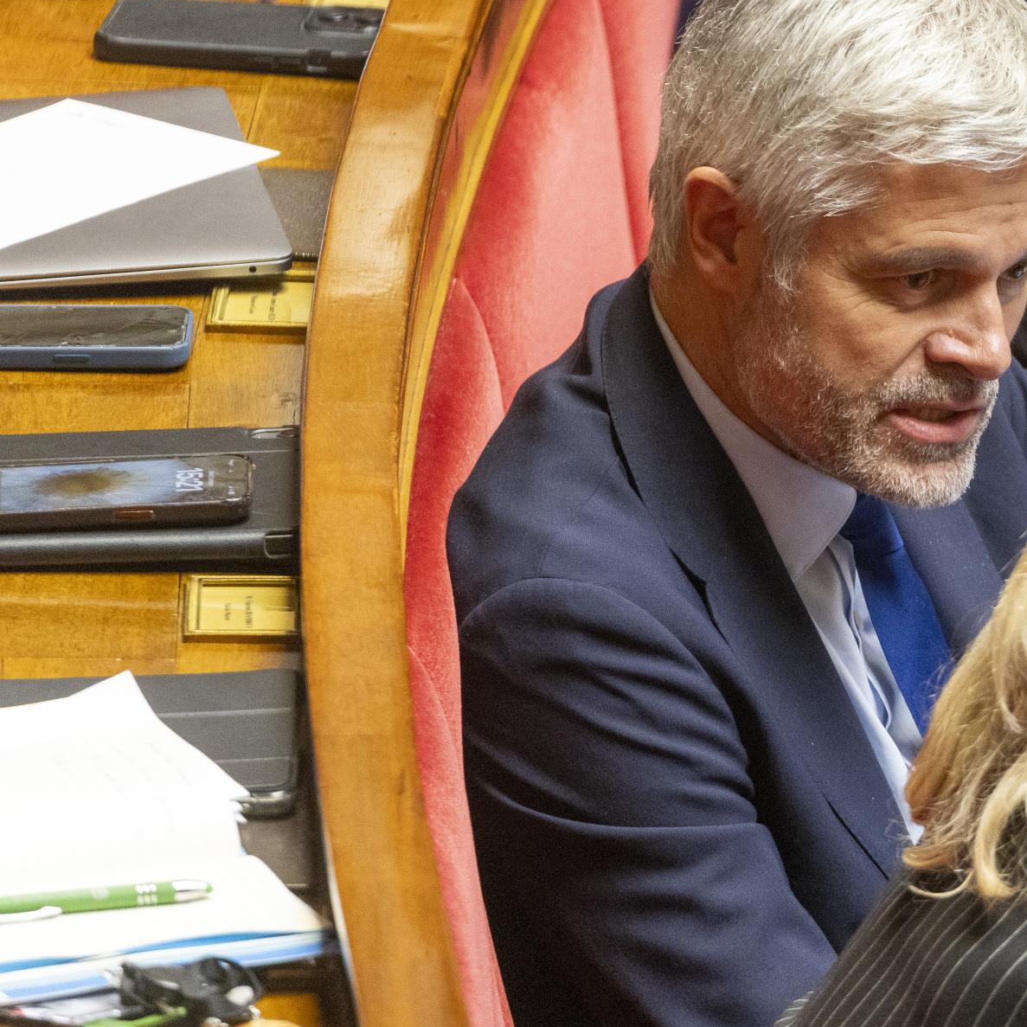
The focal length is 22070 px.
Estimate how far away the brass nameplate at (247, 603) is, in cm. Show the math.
Opposite edges: (184, 606), (298, 607)
Physical span ≈ 4.9 cm
Span in the image = √((298 - 184)² + (607 - 606)²) = 114 px
Distance = focal length · physical span / span in the image = 22070 · 4.9 / 114 = 948.6 cm
